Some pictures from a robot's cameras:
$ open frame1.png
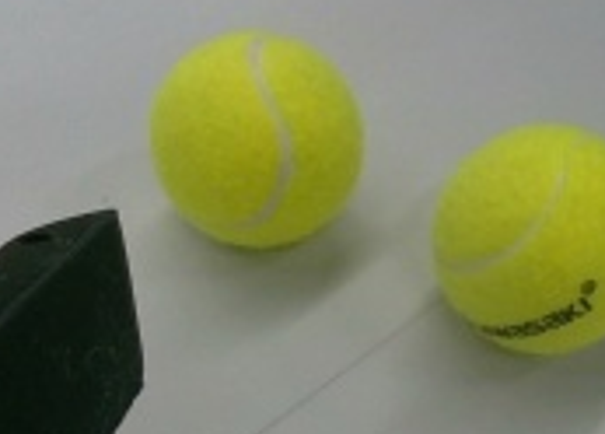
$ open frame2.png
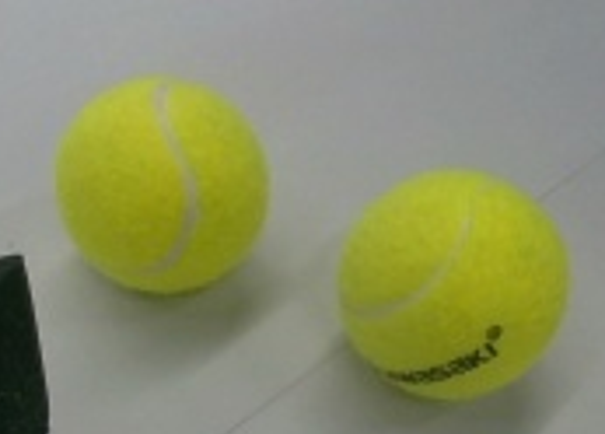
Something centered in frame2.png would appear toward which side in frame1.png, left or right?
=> Right
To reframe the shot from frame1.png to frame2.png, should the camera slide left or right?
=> Right
